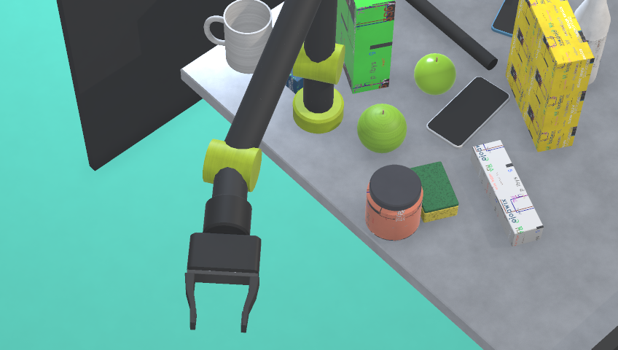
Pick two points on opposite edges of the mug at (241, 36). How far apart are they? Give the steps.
Real span: about 9.8 cm
Edge pixels: (225, 49), (271, 13)
Apparent span = sqrt((271 - 225)^2 + (49 - 13)^2) = 58 px
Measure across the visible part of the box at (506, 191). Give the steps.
Real span: about 5.6 cm
Edge pixels: (489, 200), (522, 185)
Apparent span = sqrt((522 - 489)^2 + (200 - 185)^2) = 36 px
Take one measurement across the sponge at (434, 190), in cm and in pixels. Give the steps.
Real span: about 9.2 cm
Edge pixels: (429, 164), (441, 218)
Apparent span = sqrt((441 - 429)^2 + (218 - 164)^2) = 55 px
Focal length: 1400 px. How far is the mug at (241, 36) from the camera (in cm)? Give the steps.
Distance from the camera = focal length * real span / apparent span = 1400 * 9.8 / 58 = 236.6 cm
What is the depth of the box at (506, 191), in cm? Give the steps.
Distance from the camera = focal length * real span / apparent span = 1400 * 5.6 / 36 = 217.8 cm
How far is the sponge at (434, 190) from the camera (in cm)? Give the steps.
Distance from the camera = focal length * real span / apparent span = 1400 * 9.2 / 55 = 234.2 cm
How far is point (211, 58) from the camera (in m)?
2.417
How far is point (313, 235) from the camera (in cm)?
296.5
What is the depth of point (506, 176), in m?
2.225
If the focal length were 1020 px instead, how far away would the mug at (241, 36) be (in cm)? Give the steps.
Distance from the camera = focal length * real span / apparent span = 1020 * 9.8 / 58 = 172.3 cm
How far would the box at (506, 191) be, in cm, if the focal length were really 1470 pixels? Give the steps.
Distance from the camera = focal length * real span / apparent span = 1470 * 5.6 / 36 = 228.7 cm
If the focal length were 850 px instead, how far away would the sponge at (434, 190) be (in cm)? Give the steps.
Distance from the camera = focal length * real span / apparent span = 850 * 9.2 / 55 = 142.2 cm
